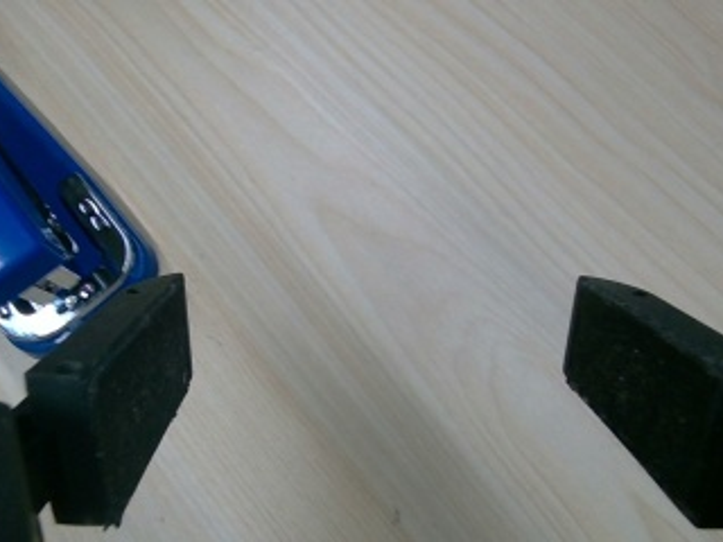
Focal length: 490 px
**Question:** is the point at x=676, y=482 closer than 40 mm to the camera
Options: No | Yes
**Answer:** No

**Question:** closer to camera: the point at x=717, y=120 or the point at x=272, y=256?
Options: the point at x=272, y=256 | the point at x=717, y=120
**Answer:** the point at x=272, y=256

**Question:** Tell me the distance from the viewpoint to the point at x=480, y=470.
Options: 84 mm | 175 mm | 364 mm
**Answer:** 175 mm

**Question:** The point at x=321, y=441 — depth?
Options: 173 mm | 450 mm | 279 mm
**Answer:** 173 mm

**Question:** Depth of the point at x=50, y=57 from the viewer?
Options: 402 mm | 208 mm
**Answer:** 208 mm

